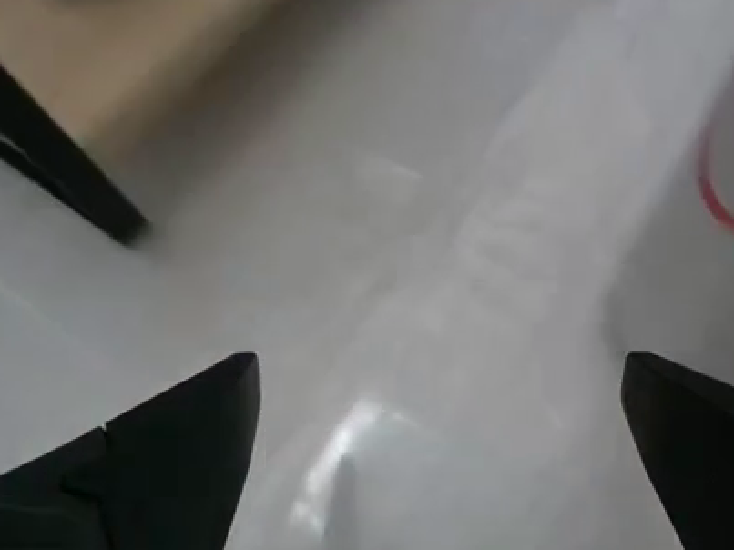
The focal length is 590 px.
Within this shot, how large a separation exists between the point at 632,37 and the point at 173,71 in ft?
0.533

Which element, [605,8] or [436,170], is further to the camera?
[605,8]

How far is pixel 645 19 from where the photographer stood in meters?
0.218

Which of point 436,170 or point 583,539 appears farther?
point 436,170

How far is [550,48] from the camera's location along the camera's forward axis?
21.1cm

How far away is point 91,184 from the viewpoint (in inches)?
6.35

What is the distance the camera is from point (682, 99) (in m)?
0.198

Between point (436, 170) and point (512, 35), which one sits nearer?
point (436, 170)

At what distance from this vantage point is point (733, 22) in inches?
8.48

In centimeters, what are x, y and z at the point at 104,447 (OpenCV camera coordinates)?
(-3.1, 2.0, 7.1)

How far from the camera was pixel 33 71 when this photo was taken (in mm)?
180

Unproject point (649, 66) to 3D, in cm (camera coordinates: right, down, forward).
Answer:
(10.1, -7.5, 20.6)

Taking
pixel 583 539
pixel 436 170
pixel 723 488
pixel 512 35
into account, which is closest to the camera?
pixel 723 488

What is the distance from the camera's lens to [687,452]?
85 millimetres

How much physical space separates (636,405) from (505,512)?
5.1 cm

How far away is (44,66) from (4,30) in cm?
2.4

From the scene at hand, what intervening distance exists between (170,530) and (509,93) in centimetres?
17.4

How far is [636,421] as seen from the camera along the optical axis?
0.103m

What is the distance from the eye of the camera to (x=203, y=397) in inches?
3.38

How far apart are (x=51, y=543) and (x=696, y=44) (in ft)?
0.795

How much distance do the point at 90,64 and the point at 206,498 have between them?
5.80 inches

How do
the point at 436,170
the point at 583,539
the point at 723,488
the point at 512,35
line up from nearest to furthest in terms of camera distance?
the point at 723,488
the point at 583,539
the point at 436,170
the point at 512,35

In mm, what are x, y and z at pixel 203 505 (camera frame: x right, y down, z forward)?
(-23, 32, 83)
